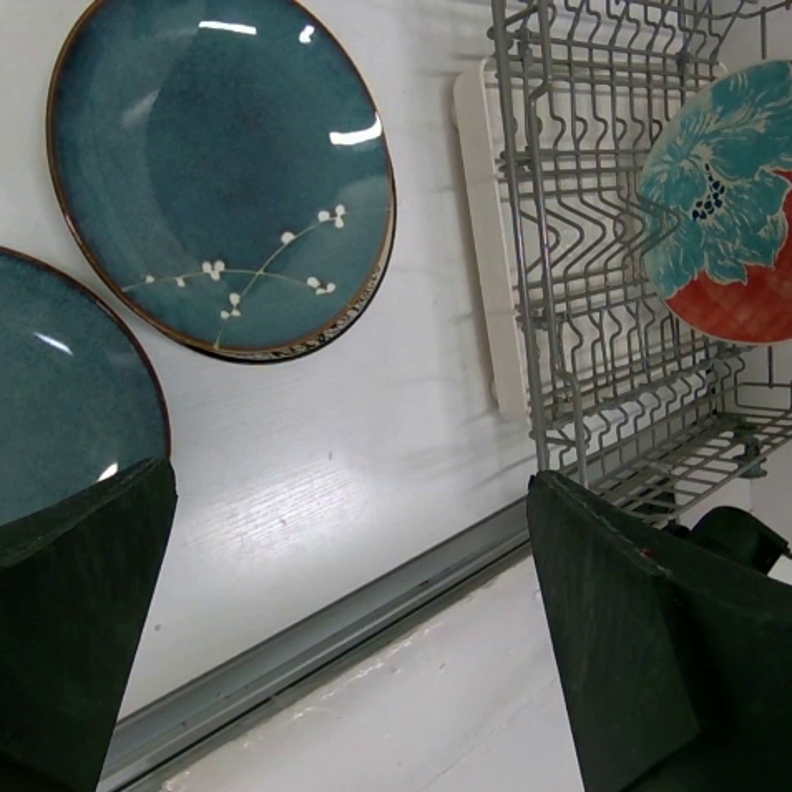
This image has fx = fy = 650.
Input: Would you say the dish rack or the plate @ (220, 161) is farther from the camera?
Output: The dish rack
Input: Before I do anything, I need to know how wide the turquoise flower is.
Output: 12.1cm
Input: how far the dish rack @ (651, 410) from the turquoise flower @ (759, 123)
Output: 27.5cm
